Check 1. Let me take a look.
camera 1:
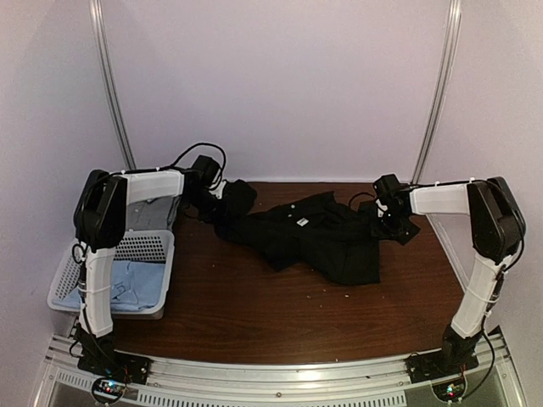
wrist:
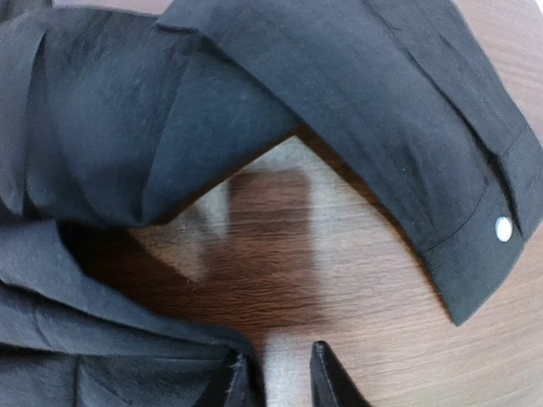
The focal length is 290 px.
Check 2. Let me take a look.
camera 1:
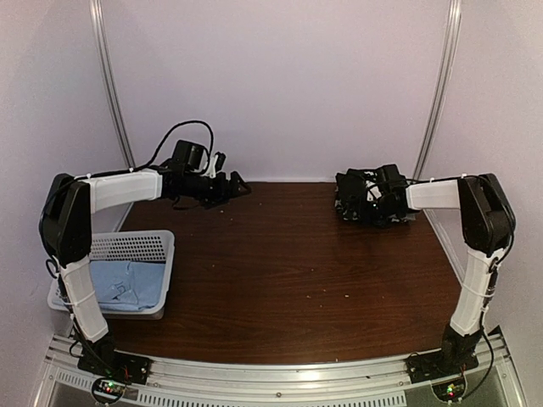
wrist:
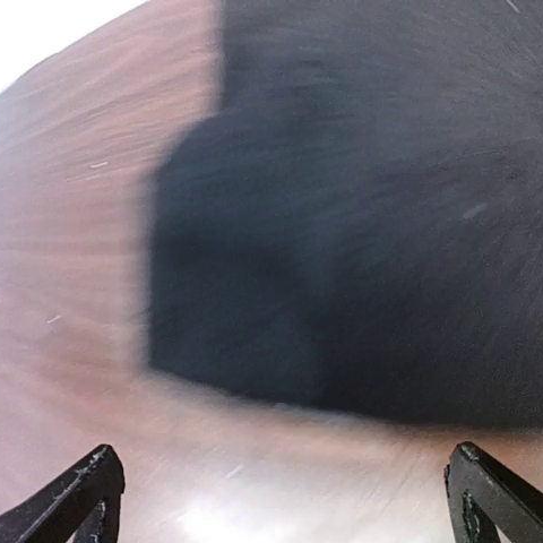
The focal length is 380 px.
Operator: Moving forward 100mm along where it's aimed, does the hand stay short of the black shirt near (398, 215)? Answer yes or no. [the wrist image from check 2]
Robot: No.
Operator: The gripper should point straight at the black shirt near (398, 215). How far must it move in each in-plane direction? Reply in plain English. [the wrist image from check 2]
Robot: Depth aside, aligning with the black shirt near (398, 215) needs a move of 40mm to the right and 52mm up.
